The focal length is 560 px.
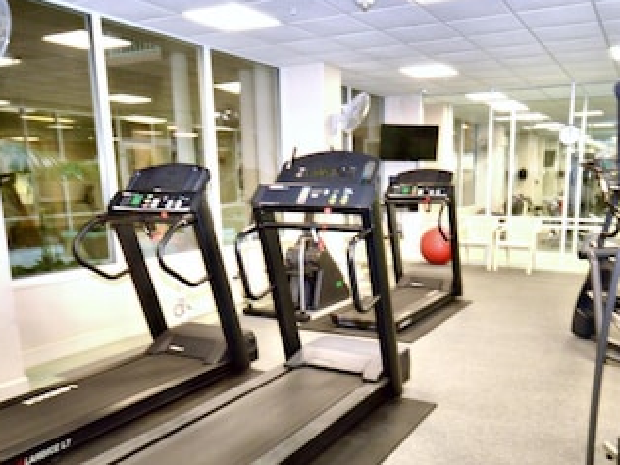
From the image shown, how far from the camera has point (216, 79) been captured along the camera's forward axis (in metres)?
7.30

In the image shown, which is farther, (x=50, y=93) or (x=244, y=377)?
(x=50, y=93)

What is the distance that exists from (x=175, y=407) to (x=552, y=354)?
309 cm

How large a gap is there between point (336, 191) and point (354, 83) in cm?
602

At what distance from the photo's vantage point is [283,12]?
5.32 metres

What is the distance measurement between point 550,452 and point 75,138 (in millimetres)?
4849

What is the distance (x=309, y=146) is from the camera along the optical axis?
311 inches

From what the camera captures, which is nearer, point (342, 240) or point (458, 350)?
point (458, 350)

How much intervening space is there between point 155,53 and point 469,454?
543cm

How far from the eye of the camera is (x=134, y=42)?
6.20 m

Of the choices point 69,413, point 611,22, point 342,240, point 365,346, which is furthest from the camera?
point 342,240

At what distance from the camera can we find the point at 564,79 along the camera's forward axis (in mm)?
8185

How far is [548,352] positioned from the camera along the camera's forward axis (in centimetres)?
463

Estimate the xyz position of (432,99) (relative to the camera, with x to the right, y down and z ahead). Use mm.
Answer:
(2258, -2353, 10251)

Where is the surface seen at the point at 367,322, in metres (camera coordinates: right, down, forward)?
(0.57, 0.88, 5.29)

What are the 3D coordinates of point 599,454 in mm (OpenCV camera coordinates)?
(1598, 1222, 2841)

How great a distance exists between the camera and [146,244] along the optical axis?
20.6 feet

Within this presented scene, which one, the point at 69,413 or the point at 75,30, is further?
the point at 75,30

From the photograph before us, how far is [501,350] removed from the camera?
4.74 metres

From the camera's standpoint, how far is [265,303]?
21.6 feet

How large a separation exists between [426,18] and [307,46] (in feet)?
5.57

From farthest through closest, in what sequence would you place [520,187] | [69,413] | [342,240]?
[520,187] > [342,240] > [69,413]

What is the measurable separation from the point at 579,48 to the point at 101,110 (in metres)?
5.06
